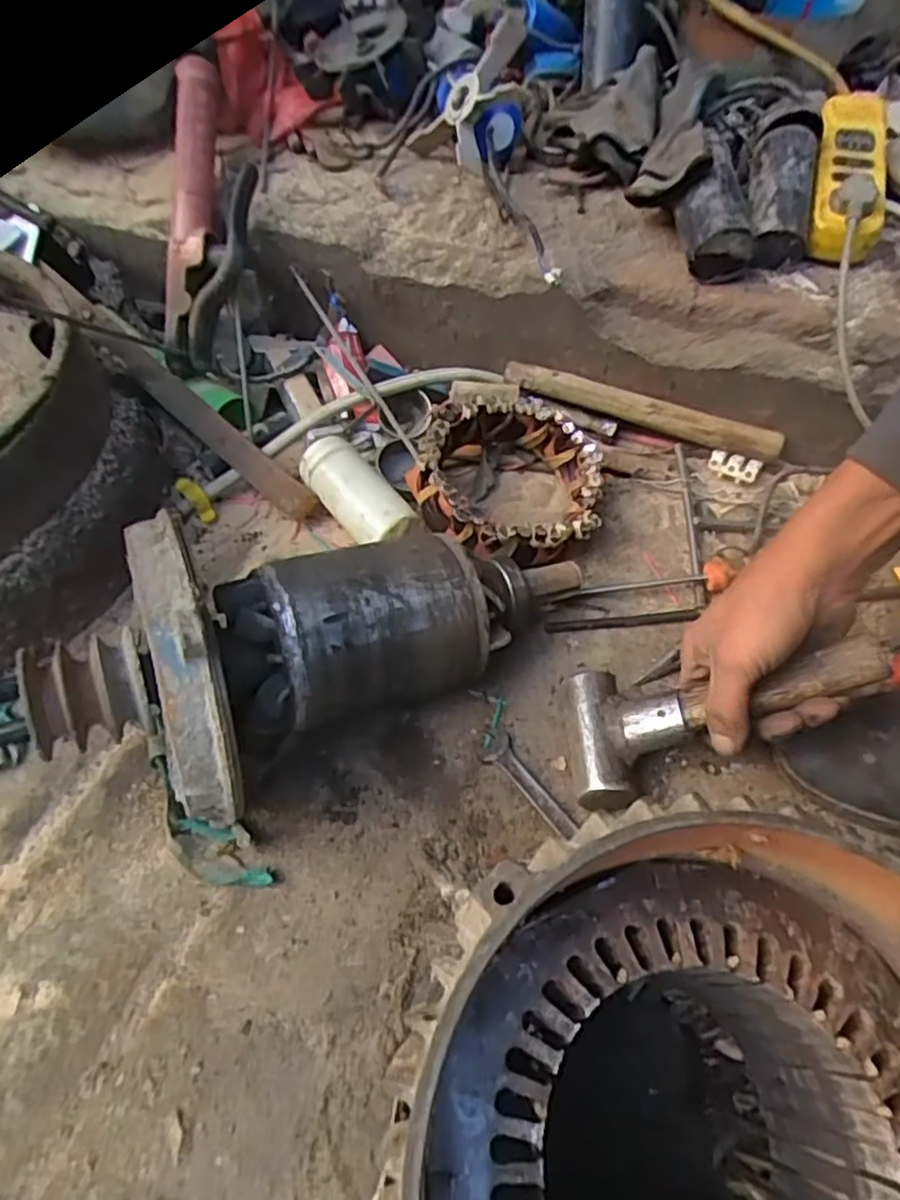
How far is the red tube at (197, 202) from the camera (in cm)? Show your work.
Opposite edges: (197, 51), (183, 356)
Physical span ≈ 28.9 cm
Apparent span = √((197 - 183)² + (356 - 51)²) = 305 px
Focal length ≈ 690 px
Depth = focal length × physical span / apparent span = 690 × 28.9 / 305 = 65.4 cm
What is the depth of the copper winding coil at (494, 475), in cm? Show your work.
Opposite edges: (407, 475), (604, 475)
Physical span ≈ 17.1 cm
Apparent span = 604 - 407 = 197 px
Depth = focal length × physical span / apparent span = 690 × 17.1 / 197 = 59.9 cm
